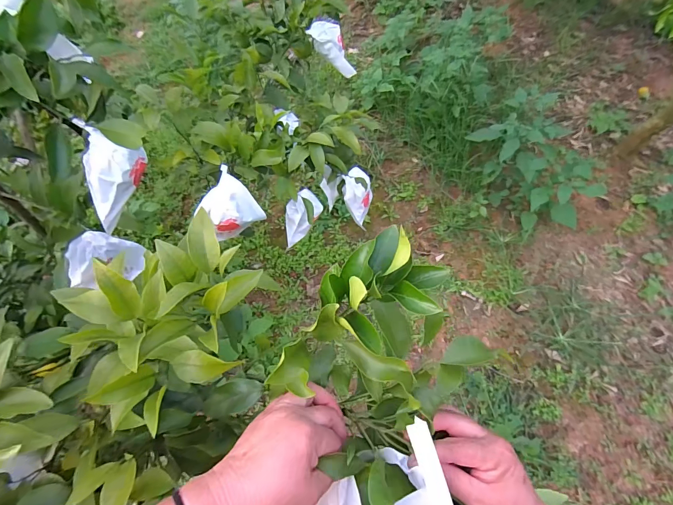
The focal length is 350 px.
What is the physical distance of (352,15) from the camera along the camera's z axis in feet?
7.81

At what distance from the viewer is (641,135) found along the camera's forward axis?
1.55 metres

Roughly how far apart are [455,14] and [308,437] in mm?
2830

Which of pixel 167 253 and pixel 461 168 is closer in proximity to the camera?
pixel 167 253

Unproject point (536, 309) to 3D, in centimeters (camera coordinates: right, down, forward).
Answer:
(77.8, 22.0, 137.0)

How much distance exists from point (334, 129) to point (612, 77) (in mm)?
2044

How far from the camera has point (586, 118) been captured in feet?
5.87

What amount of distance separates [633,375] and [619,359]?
0.06m

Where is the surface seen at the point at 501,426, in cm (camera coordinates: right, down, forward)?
(54.2, 57.0, 115.9)

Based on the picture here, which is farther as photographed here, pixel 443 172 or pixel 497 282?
pixel 443 172

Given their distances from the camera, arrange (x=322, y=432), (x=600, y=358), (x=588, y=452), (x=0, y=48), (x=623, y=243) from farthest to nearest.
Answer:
(x=623, y=243), (x=600, y=358), (x=588, y=452), (x=0, y=48), (x=322, y=432)

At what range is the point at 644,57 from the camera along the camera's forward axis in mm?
1928

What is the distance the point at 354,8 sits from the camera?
2.35m

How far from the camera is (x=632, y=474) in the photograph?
3.566 ft

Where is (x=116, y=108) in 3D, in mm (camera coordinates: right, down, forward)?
(-564, -369, 903)

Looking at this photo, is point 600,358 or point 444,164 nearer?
point 600,358

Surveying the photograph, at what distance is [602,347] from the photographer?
1.29 meters

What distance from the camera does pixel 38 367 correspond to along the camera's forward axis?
0.42 metres

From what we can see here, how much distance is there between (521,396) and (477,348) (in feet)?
3.53

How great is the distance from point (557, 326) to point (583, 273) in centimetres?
27.9

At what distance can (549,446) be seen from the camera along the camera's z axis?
3.712 feet

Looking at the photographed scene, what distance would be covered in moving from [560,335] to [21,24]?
1.64 m

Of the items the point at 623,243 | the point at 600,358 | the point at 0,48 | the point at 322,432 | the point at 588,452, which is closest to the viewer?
the point at 322,432
